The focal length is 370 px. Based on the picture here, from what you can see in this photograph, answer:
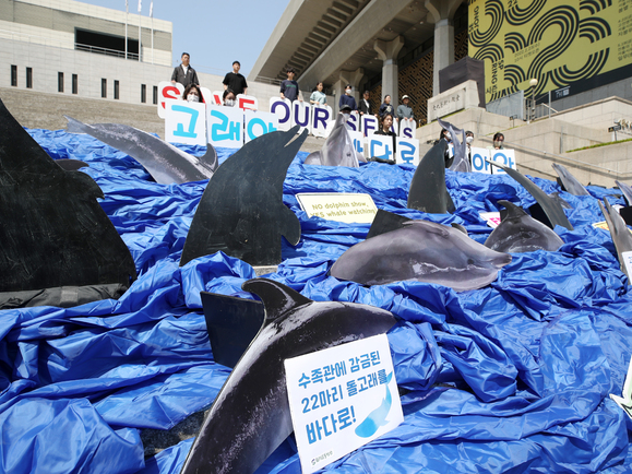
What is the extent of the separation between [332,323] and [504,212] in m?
3.19

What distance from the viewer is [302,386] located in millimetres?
1274

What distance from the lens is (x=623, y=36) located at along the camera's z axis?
12.7 m

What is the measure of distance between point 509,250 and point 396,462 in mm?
2572

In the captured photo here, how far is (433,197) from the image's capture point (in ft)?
14.1

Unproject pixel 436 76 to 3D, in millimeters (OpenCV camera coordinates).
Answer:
(5696, -7590, 17683)

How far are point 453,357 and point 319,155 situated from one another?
470cm

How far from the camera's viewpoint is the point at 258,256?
2.62 m

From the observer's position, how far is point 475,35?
706 inches

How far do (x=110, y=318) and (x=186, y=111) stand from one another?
5.00 metres

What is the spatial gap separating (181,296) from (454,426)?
1442 mm

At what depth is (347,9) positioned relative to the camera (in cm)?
2334

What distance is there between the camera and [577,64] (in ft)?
46.2

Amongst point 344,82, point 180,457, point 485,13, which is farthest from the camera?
point 344,82

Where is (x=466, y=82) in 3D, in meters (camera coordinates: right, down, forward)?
(5.14, -5.27, 12.73)

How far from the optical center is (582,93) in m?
14.0

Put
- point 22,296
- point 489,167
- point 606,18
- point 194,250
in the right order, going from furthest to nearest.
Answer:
1. point 606,18
2. point 489,167
3. point 194,250
4. point 22,296

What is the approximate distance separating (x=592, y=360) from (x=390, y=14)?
21.9 m

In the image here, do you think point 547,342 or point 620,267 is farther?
point 620,267

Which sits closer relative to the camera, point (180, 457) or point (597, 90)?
point (180, 457)

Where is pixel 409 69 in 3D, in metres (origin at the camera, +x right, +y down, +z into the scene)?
(5.99, -10.70, 23.78)

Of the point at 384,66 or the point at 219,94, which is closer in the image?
the point at 219,94

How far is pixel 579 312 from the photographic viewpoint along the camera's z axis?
7.43 feet
